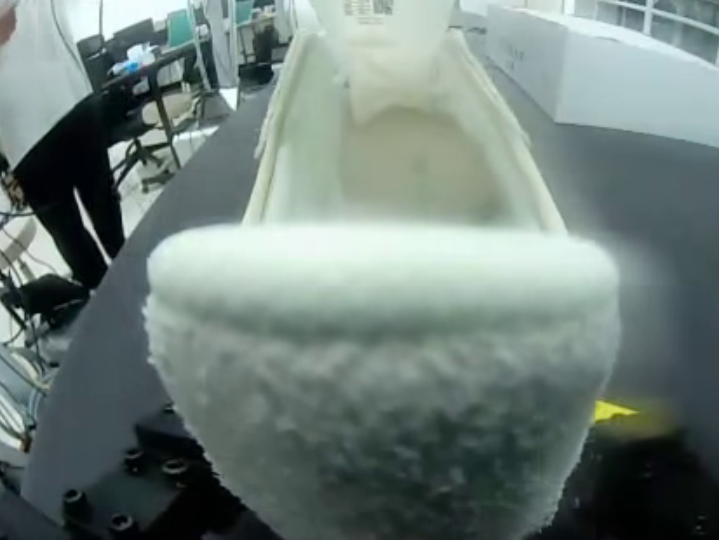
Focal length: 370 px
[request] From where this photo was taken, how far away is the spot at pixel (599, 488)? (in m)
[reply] 0.057m or so.
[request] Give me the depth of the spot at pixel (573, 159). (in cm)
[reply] Approximately 25.1cm.
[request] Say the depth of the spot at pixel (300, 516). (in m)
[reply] The depth is 0.056m.
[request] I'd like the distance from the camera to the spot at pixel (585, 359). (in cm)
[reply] Somewhere near 4.0cm.
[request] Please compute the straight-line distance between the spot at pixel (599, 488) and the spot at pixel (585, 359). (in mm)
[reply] Just about 46mm.
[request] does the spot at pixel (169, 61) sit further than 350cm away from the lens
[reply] no
